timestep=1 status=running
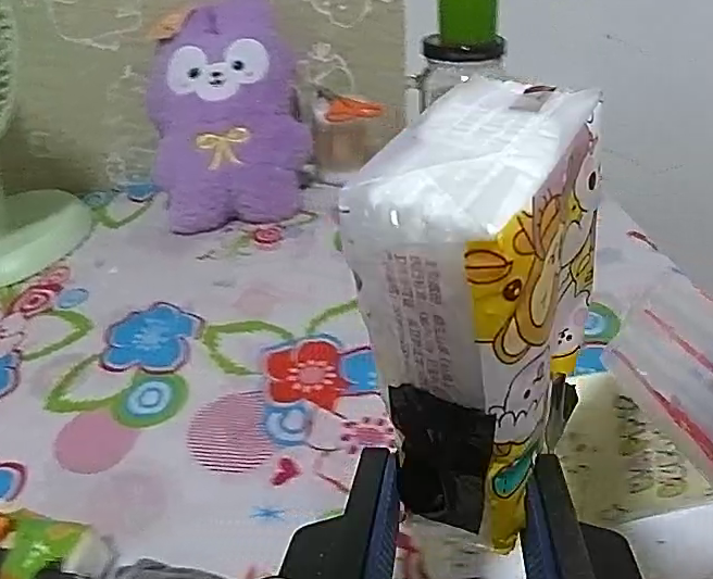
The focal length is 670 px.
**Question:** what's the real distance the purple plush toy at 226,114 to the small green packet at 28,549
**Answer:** It's about 15.2 inches.

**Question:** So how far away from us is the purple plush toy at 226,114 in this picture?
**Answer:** I'd estimate 21.5 inches.

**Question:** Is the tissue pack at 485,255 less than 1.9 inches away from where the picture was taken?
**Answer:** No

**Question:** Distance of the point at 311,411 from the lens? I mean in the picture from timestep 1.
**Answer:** Depth: 14.6 inches.

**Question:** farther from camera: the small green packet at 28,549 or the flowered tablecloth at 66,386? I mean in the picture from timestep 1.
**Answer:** The flowered tablecloth is more distant.

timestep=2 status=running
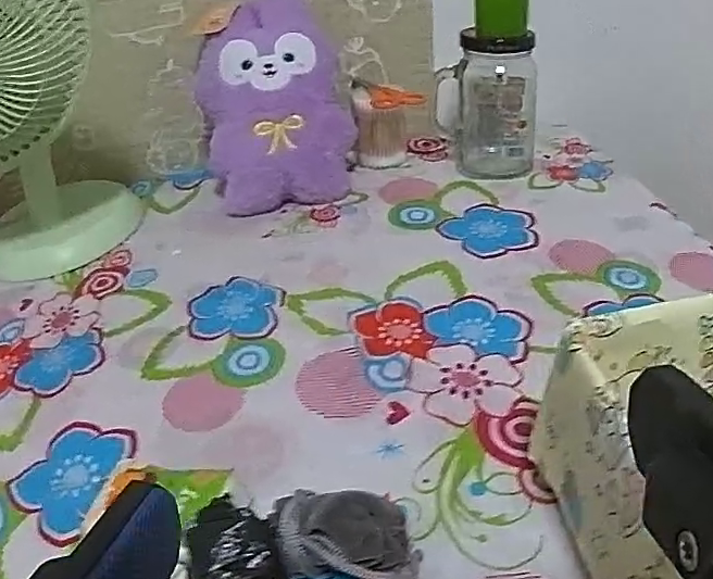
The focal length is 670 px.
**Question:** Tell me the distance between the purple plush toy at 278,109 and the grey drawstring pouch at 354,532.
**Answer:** Roughly 16.5 inches.

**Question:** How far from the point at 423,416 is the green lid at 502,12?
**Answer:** Looks like 14.9 inches.

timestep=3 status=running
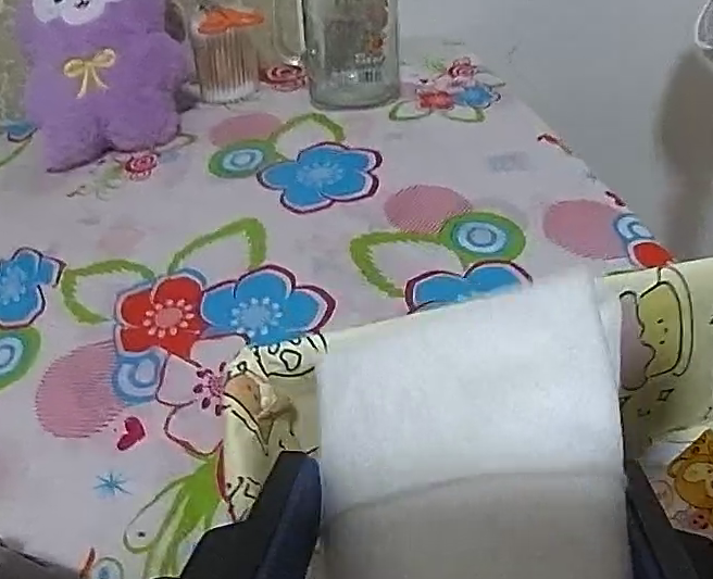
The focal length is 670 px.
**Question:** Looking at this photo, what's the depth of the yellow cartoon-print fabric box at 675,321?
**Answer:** I'd say 7.8 inches.

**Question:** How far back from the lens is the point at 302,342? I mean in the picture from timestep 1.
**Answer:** Depth: 16.8 inches.

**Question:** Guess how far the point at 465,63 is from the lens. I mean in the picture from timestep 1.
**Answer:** I'd say 20.6 inches.

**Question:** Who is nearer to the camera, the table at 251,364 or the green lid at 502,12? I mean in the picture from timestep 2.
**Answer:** The table is nearer.

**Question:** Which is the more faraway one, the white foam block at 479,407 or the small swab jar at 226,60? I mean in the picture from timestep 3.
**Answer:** The small swab jar is the farther one.

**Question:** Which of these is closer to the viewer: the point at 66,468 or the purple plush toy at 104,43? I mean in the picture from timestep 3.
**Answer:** The point at 66,468 is closer.

